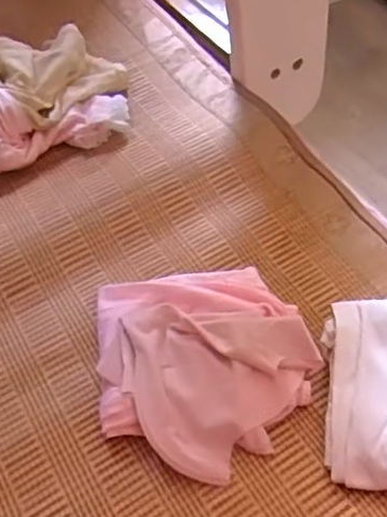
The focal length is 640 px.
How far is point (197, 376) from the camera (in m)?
0.493
